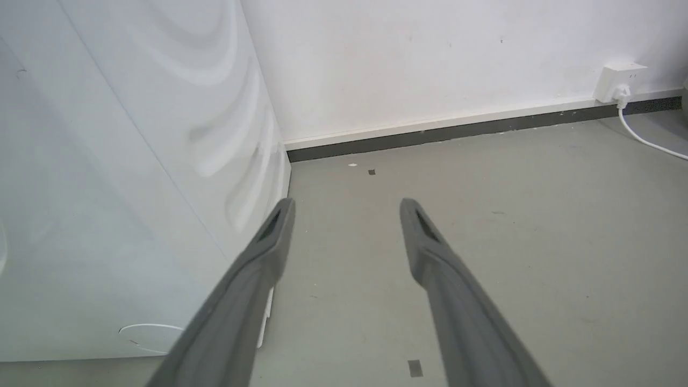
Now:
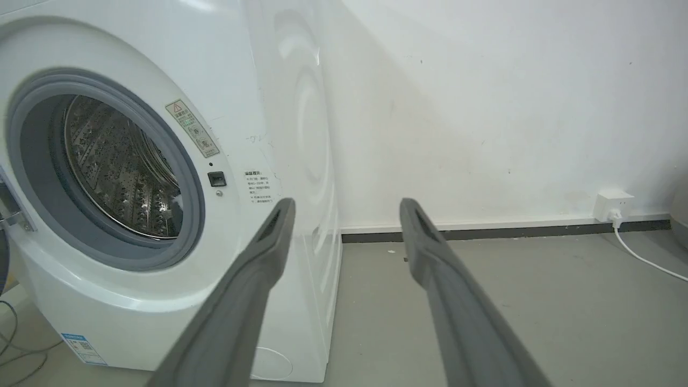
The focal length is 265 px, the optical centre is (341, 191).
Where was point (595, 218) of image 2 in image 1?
[597, 99]
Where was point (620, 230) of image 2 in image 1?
[625, 112]
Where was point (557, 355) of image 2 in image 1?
[565, 268]
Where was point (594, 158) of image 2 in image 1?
[608, 14]
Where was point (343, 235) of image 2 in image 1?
[289, 152]
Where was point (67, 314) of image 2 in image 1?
out of view
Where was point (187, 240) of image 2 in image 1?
out of view
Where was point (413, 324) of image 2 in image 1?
[383, 252]
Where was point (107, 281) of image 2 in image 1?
out of view
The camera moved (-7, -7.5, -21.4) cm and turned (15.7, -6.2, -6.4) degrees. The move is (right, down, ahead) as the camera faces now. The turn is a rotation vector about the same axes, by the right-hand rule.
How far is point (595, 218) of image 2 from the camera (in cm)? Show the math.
In image 1: (597, 99)
Lens distortion: too large to triangulate
Depth by eye ≈ 87.5 cm
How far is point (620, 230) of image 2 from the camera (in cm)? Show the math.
In image 1: (625, 112)
Lens distortion: too large to triangulate
Depth by eye ≈ 87.3 cm
